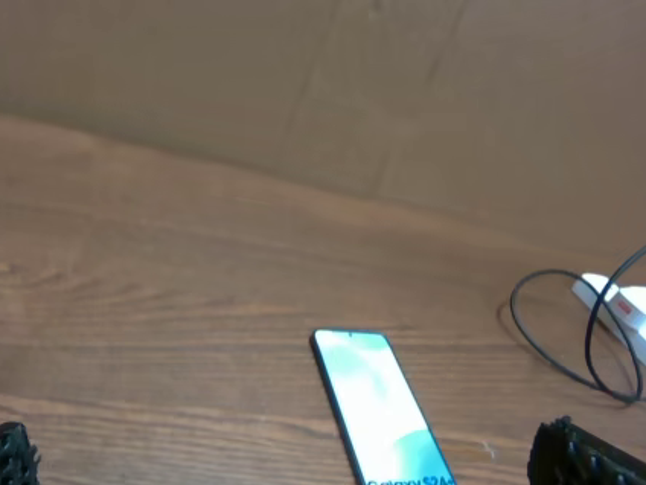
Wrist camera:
- wrist-cam end effector alignment to the phone seen at <401, 470> (millimetres; use signs: + is right and down): [91, 205]
- TCP to the phone seen at <401, 470> along tool axis (millimetres): 182
